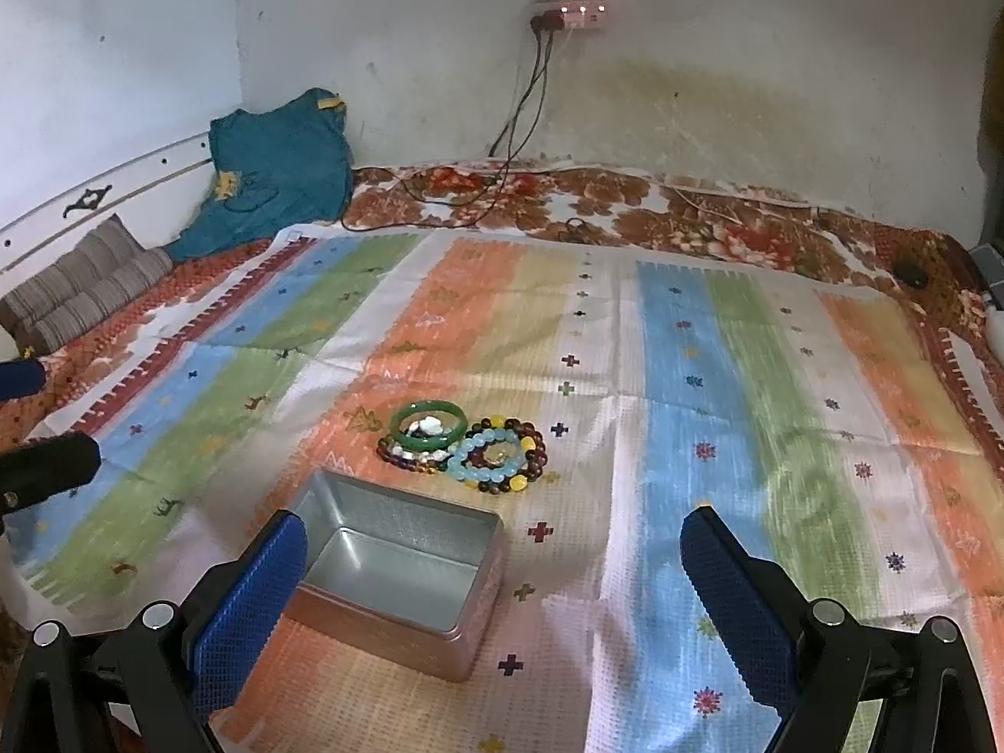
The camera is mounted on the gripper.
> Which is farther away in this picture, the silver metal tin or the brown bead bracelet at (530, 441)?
The brown bead bracelet is farther.
